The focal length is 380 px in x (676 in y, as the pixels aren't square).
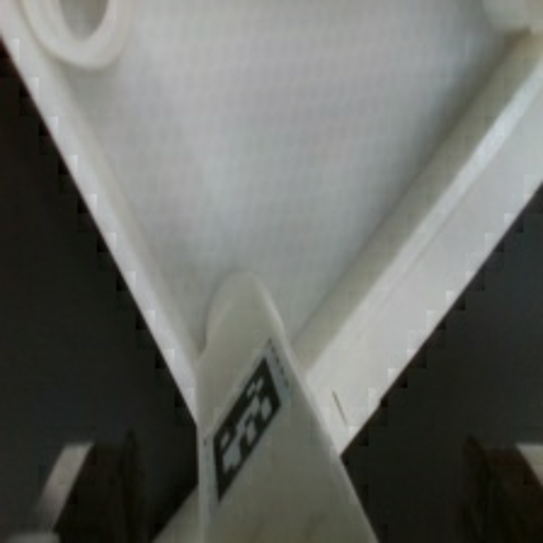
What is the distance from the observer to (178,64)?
0.162m

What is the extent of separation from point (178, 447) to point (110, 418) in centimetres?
3.2

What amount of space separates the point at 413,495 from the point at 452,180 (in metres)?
0.104

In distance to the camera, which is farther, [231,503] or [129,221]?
[129,221]

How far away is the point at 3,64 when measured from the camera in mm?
151

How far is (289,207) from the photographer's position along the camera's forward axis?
0.179m

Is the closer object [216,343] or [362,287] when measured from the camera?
[216,343]

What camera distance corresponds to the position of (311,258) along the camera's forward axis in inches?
7.24

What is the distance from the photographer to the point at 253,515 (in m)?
0.085

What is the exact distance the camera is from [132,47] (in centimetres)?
15.8

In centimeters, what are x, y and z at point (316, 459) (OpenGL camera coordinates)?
(0.9, -2.4, -8.4)

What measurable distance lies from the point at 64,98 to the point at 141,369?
74 mm

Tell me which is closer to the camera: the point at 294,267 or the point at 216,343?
the point at 216,343

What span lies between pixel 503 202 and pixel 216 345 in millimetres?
132

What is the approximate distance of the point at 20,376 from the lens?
6.56 inches

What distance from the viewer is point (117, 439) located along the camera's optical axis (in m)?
0.178

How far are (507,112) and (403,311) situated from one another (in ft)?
0.220

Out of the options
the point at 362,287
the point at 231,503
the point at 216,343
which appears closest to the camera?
the point at 231,503

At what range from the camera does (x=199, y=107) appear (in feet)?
0.543

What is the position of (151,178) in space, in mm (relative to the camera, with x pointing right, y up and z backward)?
(-53, 22, -165)

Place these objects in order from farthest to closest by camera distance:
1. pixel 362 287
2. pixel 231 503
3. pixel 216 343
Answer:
pixel 362 287, pixel 216 343, pixel 231 503

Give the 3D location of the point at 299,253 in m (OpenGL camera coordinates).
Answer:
(0.011, 0.004, -0.182)
